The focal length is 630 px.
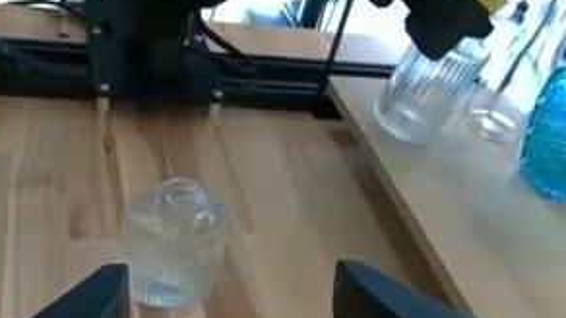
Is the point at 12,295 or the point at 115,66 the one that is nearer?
the point at 12,295

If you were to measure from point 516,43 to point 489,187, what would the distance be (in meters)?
0.192

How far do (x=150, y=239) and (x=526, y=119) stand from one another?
429 millimetres

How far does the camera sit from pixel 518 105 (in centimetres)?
68.0

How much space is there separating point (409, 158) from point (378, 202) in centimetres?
4.7

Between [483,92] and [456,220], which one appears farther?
[483,92]

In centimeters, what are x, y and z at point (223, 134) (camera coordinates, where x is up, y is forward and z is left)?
(2.2, 58.9, 5.7)

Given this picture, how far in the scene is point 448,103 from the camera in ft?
1.789

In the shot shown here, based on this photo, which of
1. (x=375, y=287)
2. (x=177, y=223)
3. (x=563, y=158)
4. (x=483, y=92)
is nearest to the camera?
(x=375, y=287)

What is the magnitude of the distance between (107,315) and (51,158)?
44.9cm

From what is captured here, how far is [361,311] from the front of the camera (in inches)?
3.65

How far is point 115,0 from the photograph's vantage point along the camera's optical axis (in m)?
0.690

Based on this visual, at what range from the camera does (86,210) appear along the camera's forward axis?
0.460 meters

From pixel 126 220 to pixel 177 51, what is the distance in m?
0.236

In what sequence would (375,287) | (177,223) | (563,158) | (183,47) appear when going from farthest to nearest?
(183,47), (563,158), (177,223), (375,287)

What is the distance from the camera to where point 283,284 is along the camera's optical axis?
459 millimetres

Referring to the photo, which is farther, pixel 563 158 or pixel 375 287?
pixel 563 158

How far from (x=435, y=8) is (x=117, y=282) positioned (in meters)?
0.379

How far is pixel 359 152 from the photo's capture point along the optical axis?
2.049 ft

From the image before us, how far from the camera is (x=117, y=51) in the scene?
1.983 feet

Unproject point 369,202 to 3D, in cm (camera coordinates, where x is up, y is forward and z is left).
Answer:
(-3.8, 56.3, -7.2)

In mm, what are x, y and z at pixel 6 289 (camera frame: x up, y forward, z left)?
(-85, 382, 179)

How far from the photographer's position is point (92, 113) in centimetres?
55.9
